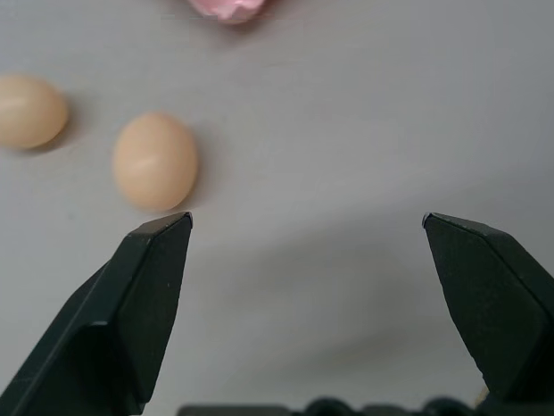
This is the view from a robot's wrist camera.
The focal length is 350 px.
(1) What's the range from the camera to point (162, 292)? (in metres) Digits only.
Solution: 0.076
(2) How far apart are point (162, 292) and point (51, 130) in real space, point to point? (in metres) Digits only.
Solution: 0.155
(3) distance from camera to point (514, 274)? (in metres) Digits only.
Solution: 0.067
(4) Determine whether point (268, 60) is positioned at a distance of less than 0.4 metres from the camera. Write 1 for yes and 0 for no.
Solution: 1
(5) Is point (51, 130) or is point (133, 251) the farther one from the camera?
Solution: point (51, 130)
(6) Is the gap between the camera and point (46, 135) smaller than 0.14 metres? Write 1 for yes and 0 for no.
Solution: 0
